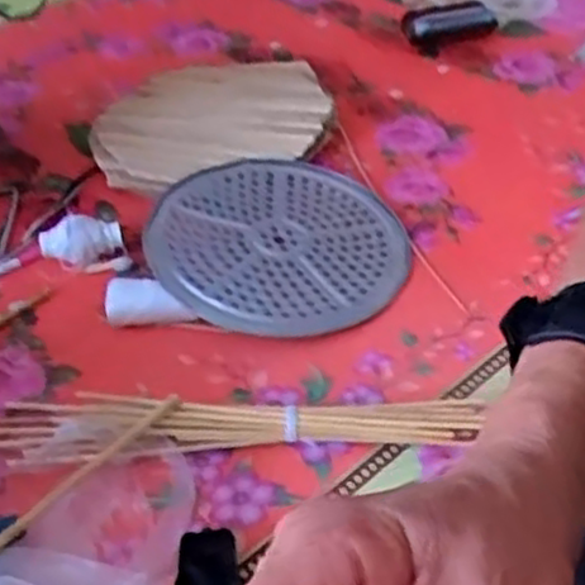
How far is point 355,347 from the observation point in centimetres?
101.3

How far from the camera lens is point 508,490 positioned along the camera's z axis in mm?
240

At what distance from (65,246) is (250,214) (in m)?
0.233

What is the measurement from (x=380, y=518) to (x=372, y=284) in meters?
0.881

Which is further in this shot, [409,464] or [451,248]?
[451,248]

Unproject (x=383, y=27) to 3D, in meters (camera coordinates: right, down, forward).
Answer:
(0.177, -0.513, 1.784)

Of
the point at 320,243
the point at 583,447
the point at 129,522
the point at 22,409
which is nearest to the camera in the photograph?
the point at 583,447

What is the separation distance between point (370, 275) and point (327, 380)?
183 mm

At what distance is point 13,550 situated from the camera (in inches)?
29.99

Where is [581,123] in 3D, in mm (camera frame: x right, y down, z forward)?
(446, -260, 1394)

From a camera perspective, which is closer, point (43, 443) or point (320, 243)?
point (43, 443)

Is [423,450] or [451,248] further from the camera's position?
[451,248]

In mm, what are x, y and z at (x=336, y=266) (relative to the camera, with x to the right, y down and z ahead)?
(54, -31, 1108)

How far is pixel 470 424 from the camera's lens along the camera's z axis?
2.888 ft

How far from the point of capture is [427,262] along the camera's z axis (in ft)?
3.776

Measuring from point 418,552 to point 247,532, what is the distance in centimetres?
64.5

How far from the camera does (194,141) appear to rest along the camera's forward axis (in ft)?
4.209

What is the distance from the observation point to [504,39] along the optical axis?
1.695 m

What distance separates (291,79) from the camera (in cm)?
146.0

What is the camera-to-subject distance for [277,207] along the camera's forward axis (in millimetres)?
1199

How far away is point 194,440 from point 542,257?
530 millimetres

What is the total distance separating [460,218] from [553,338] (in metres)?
0.902

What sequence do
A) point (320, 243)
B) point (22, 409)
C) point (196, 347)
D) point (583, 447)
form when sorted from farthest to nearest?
point (320, 243), point (196, 347), point (22, 409), point (583, 447)
